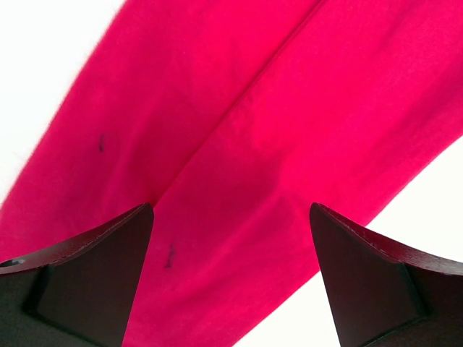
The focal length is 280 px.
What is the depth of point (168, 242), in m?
0.18
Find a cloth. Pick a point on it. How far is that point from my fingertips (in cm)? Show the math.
Where the fingertips would meet: pixel (224, 209), depth ≈ 14.9 cm
Cloth: pixel (239, 166), depth ≈ 16.6 cm
Ahead = object depth - fingertip depth = 16.6 - 14.9 = 1.7 cm
Right of the fingertips ≈ 0.9 cm
Down from the fingertips ≈ -2.3 cm
Straight-line distance = √(ahead² + right² + down²) = √(1.7² + 0.9² + (-2.3)²) = 3.0 cm
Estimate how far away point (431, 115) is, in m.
0.15
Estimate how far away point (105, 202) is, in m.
0.18
